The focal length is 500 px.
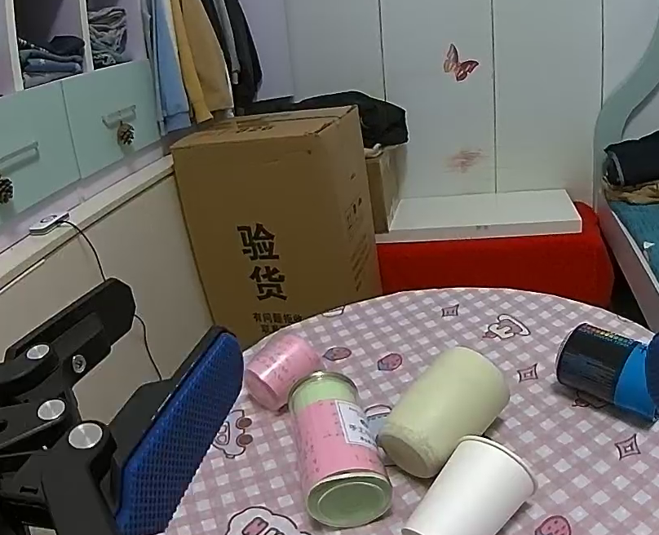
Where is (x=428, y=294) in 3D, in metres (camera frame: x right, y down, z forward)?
(0.132, 0.038, 0.669)

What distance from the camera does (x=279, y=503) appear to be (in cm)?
40.8

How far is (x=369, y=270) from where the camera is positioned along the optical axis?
147.0 centimetres

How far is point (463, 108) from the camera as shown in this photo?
5.508 ft

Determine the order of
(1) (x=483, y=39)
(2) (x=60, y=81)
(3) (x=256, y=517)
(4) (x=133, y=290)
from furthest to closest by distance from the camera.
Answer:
(1) (x=483, y=39)
(4) (x=133, y=290)
(2) (x=60, y=81)
(3) (x=256, y=517)

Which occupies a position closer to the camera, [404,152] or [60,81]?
[60,81]

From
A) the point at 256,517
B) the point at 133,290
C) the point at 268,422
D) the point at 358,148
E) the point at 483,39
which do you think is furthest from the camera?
the point at 483,39

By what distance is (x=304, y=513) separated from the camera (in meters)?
0.395

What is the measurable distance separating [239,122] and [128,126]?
0.339 metres

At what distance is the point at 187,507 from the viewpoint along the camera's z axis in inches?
16.19

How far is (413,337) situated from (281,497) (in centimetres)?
26.3

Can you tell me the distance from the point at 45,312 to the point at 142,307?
32.1 cm

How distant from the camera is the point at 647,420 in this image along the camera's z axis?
1.257 ft

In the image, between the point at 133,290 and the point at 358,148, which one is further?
the point at 358,148

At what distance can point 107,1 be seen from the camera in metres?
1.227

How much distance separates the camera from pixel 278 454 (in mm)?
462

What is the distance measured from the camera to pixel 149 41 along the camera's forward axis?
127.9cm

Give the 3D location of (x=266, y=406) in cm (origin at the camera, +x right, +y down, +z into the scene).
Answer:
(-7.1, 14.7, 52.0)

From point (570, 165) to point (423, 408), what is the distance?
5.213 feet

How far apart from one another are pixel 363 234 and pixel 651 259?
79.5 centimetres

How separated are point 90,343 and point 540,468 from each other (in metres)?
0.379

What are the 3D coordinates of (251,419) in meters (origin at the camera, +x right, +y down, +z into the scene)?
(-0.086, 0.160, 0.511)

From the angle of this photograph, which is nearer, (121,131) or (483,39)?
(121,131)
